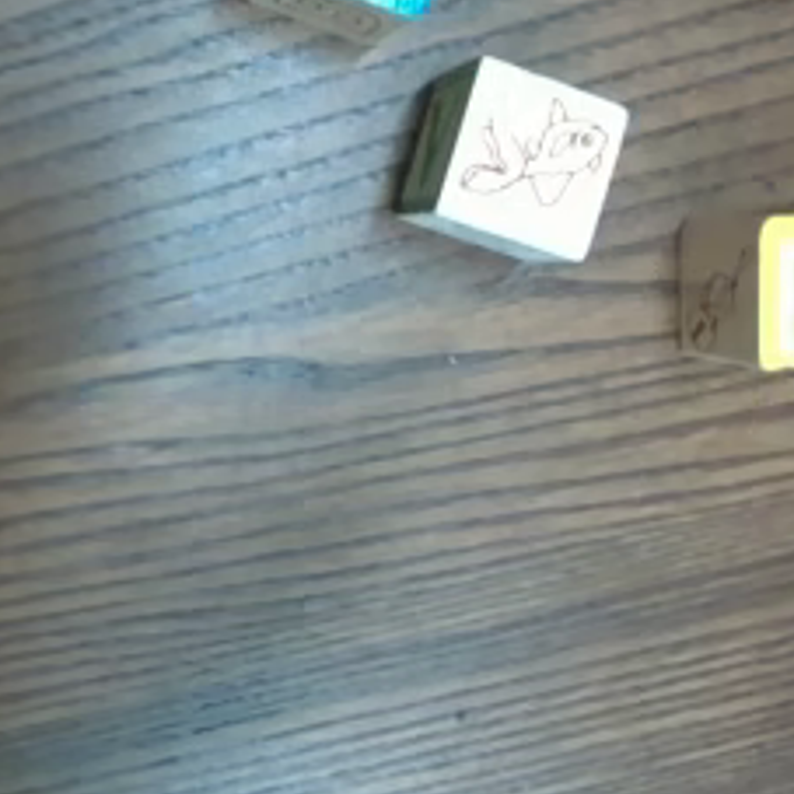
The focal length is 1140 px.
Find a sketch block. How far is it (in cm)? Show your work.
Pixel: (519, 141)
Edges: (486, 247), (539, 77)
Apparent span = √((539 - 486)² + (247 - 77)²) = 178 px
Real span ≈ 3.2 cm
Depth = focal length · real span / apparent span = 1140 · 3.2 / 178 = 20.5 cm
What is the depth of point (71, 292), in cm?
22.4
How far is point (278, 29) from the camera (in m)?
0.226
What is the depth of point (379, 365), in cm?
23.8
